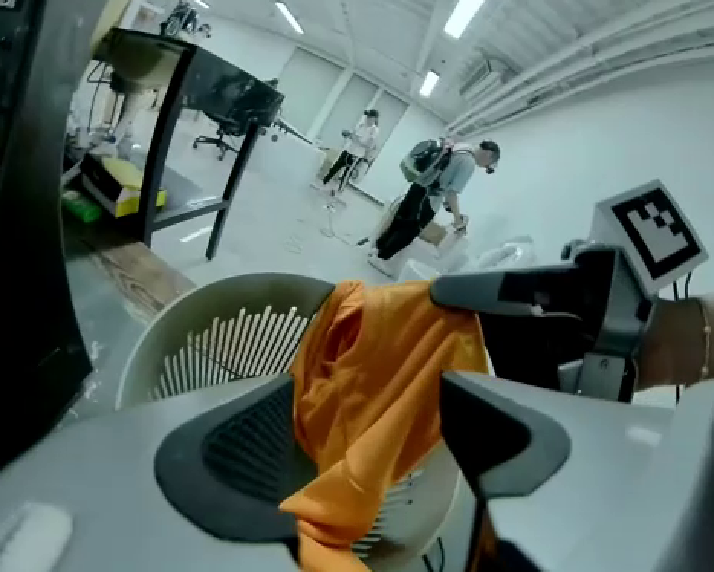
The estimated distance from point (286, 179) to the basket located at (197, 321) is 321.8 centimeters.
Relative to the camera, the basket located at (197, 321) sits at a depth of 22.8 centimeters.
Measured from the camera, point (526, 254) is 129.5 centimeters away.
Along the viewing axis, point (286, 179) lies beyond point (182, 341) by 273.9 centimeters.
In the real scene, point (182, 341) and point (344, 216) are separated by 304.4 centimeters, point to point.
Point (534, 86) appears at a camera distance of 156.9 centimeters.
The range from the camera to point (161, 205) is 63.3 centimeters.
